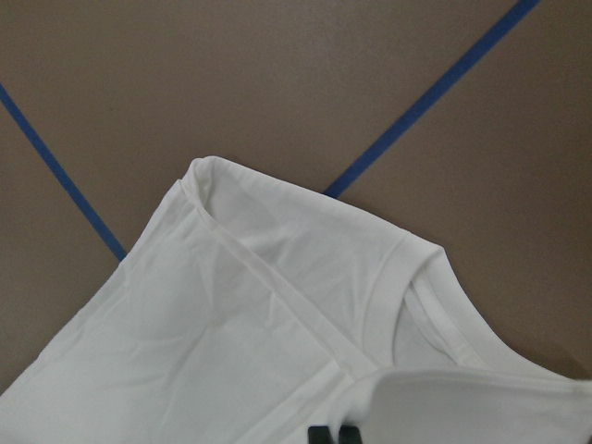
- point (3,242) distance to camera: 39.7 centimetres.
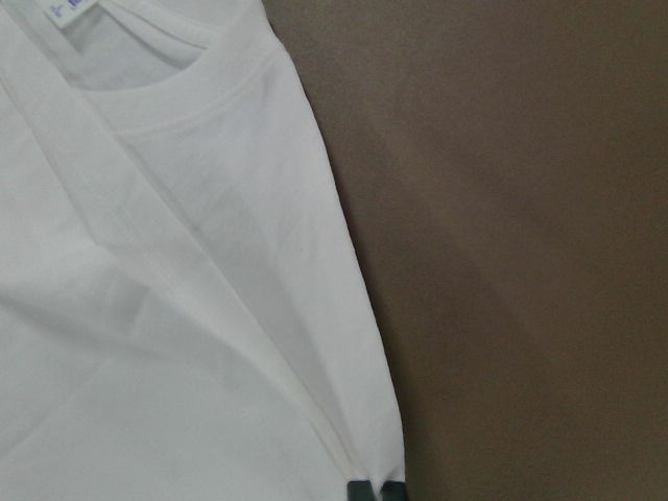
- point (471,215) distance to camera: 19.1 centimetres.
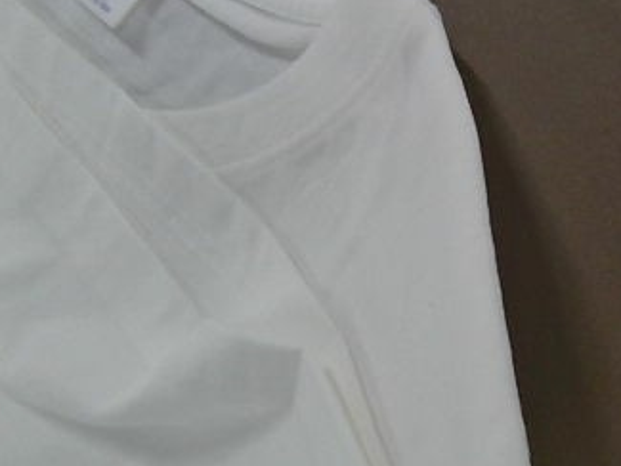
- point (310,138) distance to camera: 27.9 centimetres.
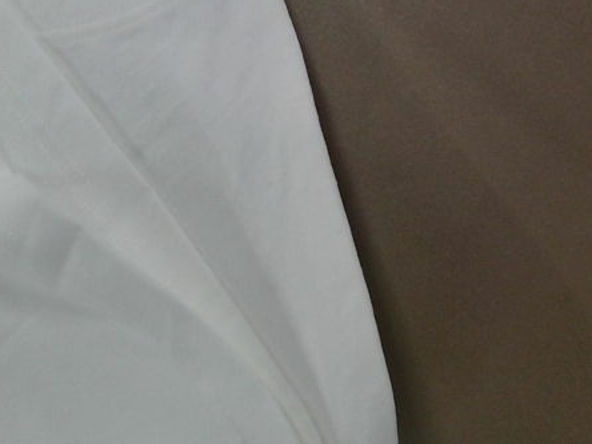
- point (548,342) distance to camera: 18.7 centimetres.
